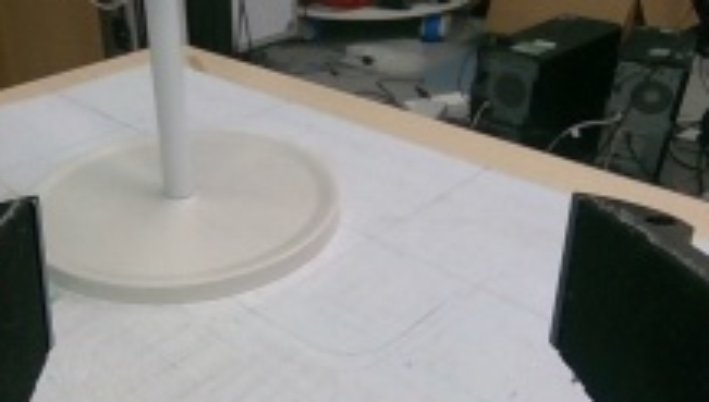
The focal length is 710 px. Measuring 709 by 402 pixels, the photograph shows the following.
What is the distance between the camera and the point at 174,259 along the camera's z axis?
1.275ft

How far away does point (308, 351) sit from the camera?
345mm

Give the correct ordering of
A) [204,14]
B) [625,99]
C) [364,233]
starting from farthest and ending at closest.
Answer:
1. [625,99]
2. [204,14]
3. [364,233]

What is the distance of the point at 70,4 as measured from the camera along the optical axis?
1.928 metres

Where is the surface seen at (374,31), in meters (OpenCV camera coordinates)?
(0.072, -0.741, 3.171)

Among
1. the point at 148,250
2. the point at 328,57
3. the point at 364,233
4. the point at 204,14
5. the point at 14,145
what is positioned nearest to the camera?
the point at 148,250

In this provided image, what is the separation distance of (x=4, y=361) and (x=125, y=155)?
1.467 ft

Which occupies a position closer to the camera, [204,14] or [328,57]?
[204,14]

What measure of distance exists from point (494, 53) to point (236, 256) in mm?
1495

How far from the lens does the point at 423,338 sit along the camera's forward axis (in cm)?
35.9

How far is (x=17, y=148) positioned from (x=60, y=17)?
1559mm

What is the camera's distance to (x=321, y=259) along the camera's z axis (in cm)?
41.5

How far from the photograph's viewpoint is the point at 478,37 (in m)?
3.112

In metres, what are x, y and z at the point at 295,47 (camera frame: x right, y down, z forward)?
(-0.254, -0.643, 2.986)

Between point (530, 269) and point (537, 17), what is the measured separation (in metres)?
2.403

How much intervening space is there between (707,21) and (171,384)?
2.959 m

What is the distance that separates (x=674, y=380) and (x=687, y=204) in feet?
1.531

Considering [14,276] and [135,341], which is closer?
[14,276]

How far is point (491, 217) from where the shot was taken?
46.5cm

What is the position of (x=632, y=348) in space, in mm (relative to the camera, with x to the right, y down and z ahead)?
(33, 18, 92)

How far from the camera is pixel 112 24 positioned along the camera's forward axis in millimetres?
2185

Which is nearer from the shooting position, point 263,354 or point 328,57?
point 263,354

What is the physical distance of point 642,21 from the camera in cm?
252.7
